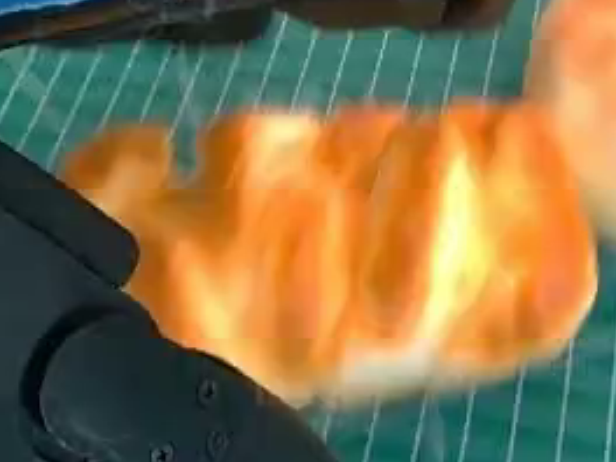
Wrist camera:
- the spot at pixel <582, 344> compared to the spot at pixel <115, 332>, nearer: the spot at pixel <115, 332>
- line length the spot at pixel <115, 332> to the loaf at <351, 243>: 8.5 cm
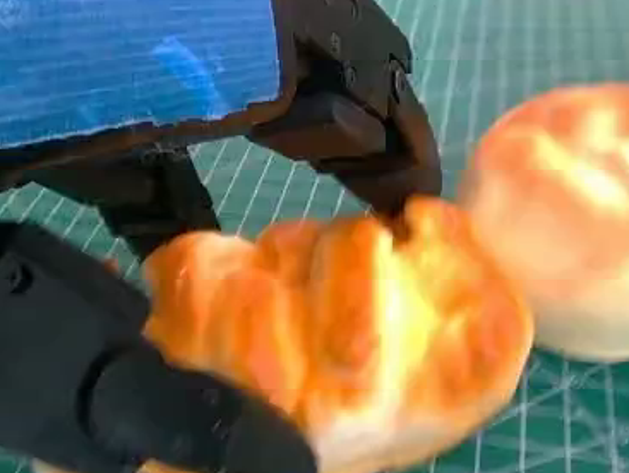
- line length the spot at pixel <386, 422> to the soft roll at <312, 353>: 1.9 cm
